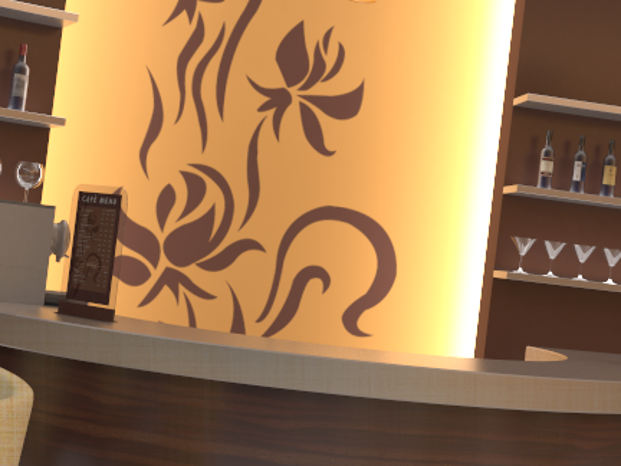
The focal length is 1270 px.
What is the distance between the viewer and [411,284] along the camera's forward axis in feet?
23.0

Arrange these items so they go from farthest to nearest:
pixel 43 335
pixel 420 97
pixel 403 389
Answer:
pixel 420 97
pixel 43 335
pixel 403 389

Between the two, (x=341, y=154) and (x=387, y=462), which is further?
(x=341, y=154)

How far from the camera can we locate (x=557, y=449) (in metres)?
3.77

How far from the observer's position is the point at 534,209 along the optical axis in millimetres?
6349

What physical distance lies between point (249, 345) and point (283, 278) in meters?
3.21

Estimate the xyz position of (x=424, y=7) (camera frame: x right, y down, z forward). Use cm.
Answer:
(63, -124, 702)

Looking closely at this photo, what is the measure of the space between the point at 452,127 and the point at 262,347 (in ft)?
12.1

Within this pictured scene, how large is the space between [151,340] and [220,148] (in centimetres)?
321

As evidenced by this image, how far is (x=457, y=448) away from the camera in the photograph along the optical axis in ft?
11.9

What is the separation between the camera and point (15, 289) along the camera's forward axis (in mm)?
4414

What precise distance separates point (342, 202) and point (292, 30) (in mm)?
949

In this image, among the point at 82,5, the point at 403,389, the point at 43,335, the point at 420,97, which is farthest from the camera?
the point at 420,97

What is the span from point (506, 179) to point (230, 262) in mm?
1520

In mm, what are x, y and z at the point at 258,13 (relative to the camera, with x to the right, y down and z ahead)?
(-271, -1153, 6780)

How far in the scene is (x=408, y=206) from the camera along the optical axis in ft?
23.0

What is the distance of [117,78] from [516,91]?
2.03 m

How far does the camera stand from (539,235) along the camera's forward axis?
20.8 ft

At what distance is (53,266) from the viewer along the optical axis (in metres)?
6.53

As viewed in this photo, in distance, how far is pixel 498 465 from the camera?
3.67m

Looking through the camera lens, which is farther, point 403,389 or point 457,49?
point 457,49

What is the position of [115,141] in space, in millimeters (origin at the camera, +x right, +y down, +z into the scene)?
(-980, -462, 6603)

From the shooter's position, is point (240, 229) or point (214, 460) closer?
point (214, 460)
